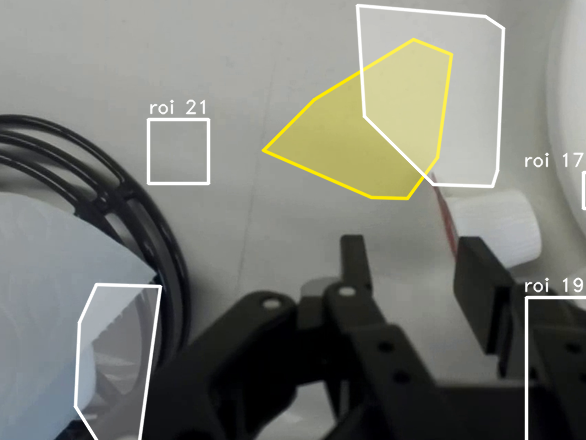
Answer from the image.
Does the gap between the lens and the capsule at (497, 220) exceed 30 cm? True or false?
false
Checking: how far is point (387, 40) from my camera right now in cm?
18.8 cm
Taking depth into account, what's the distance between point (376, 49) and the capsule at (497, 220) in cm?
7.8 cm
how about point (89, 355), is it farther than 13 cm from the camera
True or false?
true
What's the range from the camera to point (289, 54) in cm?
20.0 cm
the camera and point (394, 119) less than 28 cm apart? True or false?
true
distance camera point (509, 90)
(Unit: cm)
18.1 cm
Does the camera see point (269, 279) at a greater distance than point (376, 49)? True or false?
true
